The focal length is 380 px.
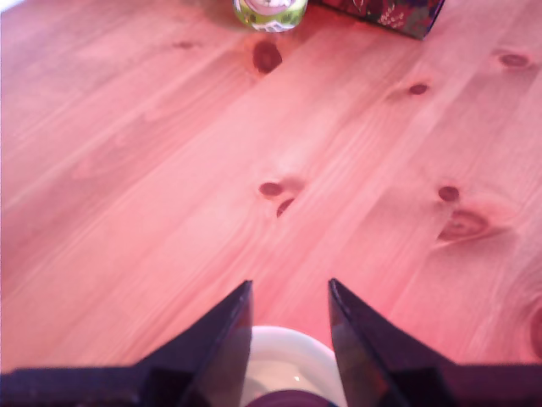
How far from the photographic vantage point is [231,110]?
0.305m

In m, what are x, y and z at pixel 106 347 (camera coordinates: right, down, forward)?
(-0.092, 0.078, 0.212)

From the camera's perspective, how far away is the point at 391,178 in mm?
280

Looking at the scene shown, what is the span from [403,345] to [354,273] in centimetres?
16.1

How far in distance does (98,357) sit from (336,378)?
138 mm

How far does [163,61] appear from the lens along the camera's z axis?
32.7 cm

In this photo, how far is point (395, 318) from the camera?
22.9 cm

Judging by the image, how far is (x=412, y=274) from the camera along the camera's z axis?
243 millimetres

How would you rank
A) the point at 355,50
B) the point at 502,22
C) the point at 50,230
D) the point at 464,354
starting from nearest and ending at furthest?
the point at 464,354 → the point at 50,230 → the point at 355,50 → the point at 502,22

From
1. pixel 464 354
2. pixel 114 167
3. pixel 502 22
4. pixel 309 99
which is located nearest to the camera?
pixel 464 354

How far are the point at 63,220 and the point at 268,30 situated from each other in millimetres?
239

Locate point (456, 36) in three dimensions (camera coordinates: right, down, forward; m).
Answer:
(0.174, -0.162, 0.367)

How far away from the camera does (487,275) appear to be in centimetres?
24.6

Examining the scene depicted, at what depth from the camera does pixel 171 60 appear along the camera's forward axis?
0.329 meters

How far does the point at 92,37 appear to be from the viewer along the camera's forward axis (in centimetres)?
33.8

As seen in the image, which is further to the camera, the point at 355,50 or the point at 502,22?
the point at 502,22

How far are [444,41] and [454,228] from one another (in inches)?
7.94

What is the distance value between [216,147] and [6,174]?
144 millimetres

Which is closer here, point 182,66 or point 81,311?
point 81,311

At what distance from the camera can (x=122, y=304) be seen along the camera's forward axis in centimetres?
22.4

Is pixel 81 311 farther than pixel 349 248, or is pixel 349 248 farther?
pixel 349 248

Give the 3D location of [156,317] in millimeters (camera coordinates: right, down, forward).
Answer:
(-68, 64, 222)

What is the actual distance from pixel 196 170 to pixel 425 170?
0.169m
